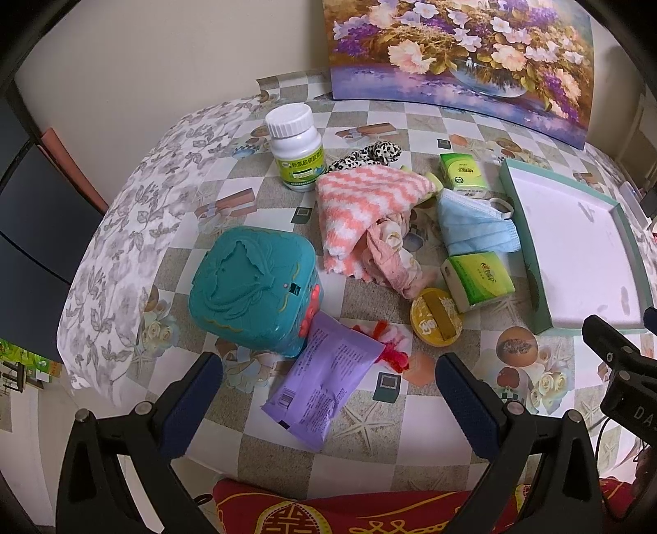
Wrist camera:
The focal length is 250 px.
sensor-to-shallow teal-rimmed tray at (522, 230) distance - 21.8 cm.
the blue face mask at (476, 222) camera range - 22.1 cm.
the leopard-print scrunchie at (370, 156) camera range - 27.7 cm.
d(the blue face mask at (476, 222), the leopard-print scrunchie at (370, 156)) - 14.8 cm.
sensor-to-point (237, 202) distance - 31.6 cm.
